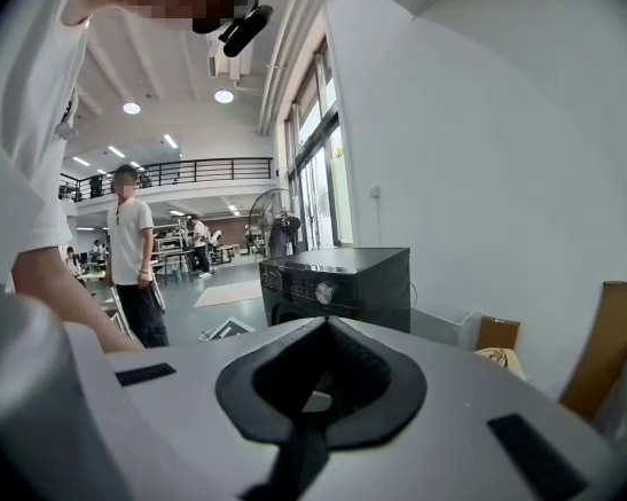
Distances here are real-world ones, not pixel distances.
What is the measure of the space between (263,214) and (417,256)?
5.309m

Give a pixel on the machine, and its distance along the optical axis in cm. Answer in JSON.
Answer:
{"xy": [336, 283], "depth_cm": 49.0}

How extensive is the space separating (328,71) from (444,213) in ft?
10.742

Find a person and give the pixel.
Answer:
(131, 249)

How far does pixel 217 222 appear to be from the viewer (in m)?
6.120

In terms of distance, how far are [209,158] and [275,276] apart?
5.957m

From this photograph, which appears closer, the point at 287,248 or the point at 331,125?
the point at 331,125

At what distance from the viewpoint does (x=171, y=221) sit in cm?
522.7

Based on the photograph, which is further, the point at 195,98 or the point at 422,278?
the point at 195,98

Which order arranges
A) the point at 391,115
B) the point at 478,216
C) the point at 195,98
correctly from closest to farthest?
the point at 478,216 → the point at 391,115 → the point at 195,98

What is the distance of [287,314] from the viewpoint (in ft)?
2.369

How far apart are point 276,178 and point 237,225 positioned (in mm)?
2489

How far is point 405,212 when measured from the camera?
3.432 feet

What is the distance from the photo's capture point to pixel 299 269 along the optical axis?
0.596 meters

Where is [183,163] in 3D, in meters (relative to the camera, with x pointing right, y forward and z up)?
(-4.208, 4.465, 2.658)

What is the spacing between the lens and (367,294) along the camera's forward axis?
0.497m

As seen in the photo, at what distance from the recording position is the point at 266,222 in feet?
18.513

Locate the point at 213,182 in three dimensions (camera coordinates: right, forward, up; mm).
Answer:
(-3221, 4910, 2085)

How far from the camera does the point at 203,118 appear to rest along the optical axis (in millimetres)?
4338
